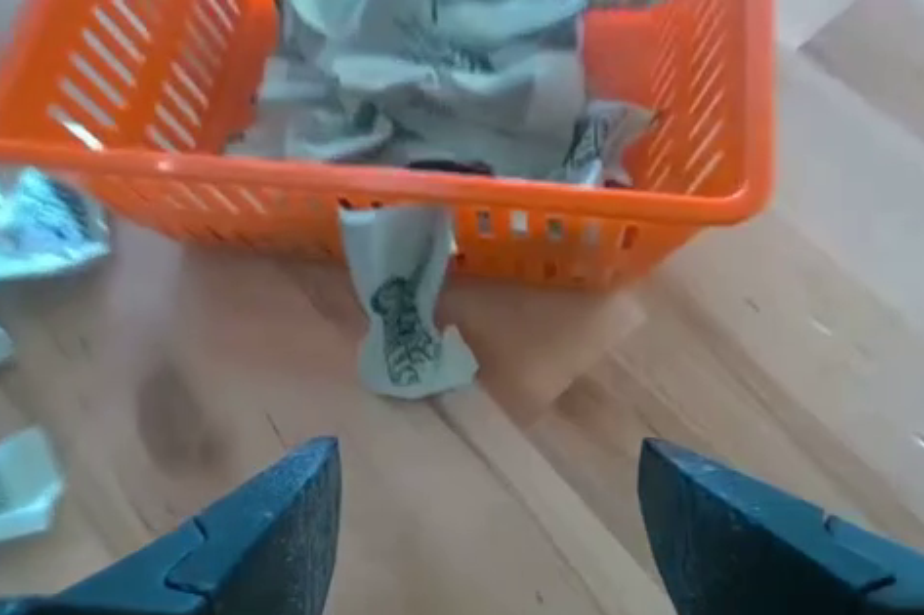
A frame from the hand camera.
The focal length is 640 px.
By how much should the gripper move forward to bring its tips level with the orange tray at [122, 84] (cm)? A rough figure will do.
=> 8 centimetres
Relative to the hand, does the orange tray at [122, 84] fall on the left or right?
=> Left
